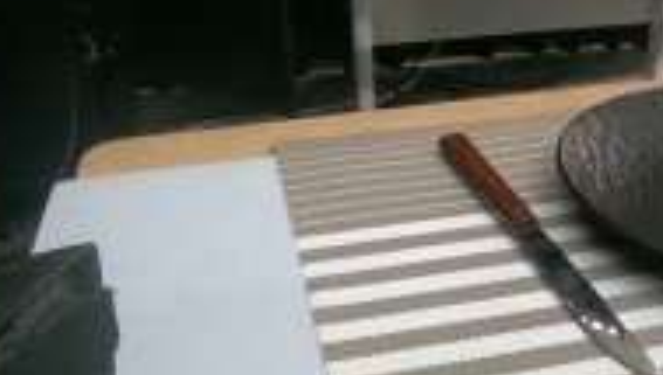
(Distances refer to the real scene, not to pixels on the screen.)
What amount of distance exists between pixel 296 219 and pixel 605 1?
166.5 centimetres

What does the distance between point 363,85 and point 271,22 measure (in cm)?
25.5

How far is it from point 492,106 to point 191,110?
5.289 ft

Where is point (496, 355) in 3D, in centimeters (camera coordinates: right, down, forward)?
(6.1, 6.2, 27.4)

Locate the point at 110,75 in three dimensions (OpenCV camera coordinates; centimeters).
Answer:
(-49.7, -25.2, 183.3)

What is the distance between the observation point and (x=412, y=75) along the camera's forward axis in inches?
86.48

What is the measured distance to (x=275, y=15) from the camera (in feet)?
5.577

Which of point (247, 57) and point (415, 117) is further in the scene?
point (247, 57)

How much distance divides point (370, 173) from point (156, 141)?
0.566 feet

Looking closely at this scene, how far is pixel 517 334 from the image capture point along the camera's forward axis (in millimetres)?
284

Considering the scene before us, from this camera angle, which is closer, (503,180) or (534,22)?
(503,180)

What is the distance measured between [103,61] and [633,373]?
172.2 centimetres

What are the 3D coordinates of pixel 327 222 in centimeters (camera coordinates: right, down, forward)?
(-0.1, 1.7, 37.0)

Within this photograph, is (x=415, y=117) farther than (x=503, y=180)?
Yes

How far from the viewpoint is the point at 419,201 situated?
380mm

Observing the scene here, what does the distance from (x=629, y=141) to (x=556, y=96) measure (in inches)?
6.31

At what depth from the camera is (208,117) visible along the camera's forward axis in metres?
2.005

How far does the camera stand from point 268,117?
1.898 meters

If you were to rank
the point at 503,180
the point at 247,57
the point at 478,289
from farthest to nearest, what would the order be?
1. the point at 247,57
2. the point at 503,180
3. the point at 478,289

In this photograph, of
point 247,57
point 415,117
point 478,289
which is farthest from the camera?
point 247,57

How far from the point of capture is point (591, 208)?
0.322 meters

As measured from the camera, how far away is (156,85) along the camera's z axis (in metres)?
2.067

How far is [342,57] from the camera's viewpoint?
223.5cm
